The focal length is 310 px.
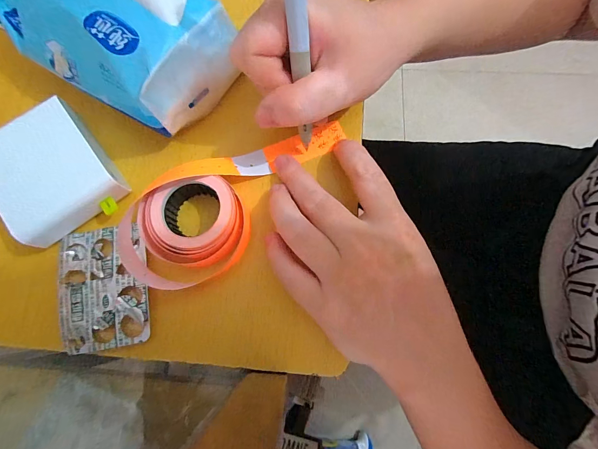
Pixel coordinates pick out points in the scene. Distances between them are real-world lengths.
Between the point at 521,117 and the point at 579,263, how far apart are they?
37.75 inches

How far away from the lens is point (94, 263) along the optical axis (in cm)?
20.4

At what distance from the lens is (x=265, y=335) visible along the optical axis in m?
0.200

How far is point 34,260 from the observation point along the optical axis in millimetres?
213

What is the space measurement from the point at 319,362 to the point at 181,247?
111 millimetres

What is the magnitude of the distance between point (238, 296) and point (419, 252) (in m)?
0.118

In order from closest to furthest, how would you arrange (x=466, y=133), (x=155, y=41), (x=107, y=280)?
(x=155, y=41)
(x=107, y=280)
(x=466, y=133)

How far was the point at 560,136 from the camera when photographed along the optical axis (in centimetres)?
97.5

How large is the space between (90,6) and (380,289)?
0.224 metres

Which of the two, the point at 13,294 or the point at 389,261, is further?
the point at 13,294

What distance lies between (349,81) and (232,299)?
154mm

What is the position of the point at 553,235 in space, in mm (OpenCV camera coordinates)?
(261, 12, 321)

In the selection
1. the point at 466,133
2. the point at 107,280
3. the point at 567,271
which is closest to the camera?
the point at 107,280

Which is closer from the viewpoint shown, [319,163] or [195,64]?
[195,64]

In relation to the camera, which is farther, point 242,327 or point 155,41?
point 242,327

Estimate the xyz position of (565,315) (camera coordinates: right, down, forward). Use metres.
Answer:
(0.226, 0.077, 0.266)

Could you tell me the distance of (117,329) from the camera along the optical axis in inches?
7.59

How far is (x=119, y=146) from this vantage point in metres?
0.230

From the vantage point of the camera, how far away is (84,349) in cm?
19.2

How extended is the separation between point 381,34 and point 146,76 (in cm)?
13.6

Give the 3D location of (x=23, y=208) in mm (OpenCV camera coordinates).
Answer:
(-167, -9, 190)

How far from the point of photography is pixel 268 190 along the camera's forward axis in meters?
0.223

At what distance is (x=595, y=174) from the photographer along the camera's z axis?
0.257 metres
